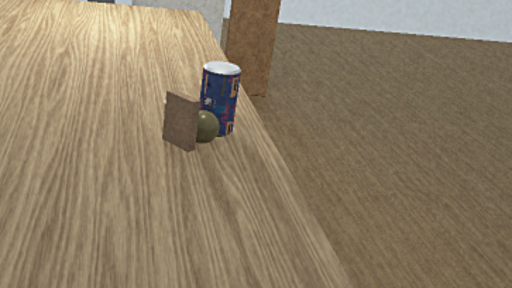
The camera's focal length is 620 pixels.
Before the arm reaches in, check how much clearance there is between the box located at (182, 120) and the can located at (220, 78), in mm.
about 61 mm
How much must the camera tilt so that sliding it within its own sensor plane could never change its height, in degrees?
about 67 deg
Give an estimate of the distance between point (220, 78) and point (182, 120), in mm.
about 104 mm
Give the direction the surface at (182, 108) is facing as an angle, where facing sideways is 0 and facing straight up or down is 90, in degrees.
about 1 deg
